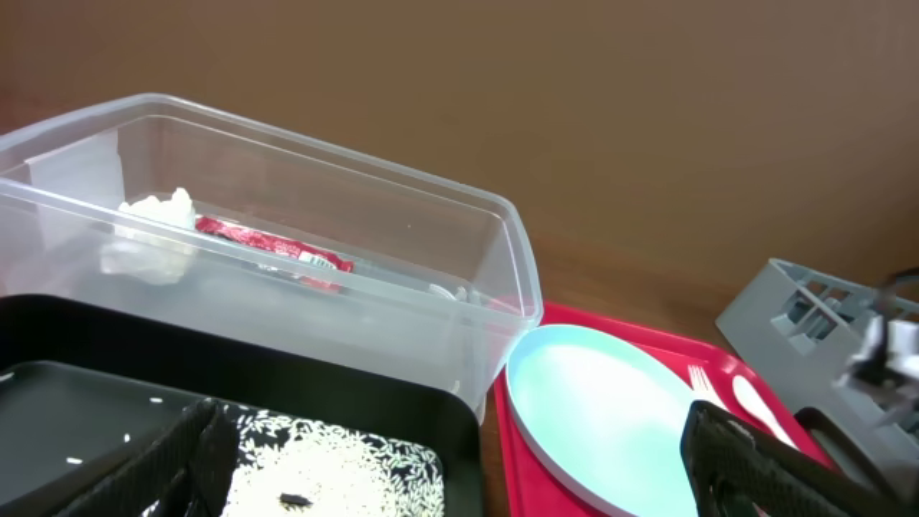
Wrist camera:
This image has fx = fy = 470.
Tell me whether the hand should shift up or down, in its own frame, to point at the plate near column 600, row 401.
down

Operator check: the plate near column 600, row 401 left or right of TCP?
right

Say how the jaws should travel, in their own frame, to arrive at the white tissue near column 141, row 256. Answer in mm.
left by 166 millimetres, down by 32 millimetres, forward by 146 millimetres

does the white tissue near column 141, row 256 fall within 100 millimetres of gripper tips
no

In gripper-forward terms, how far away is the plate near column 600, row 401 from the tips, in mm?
217 millimetres

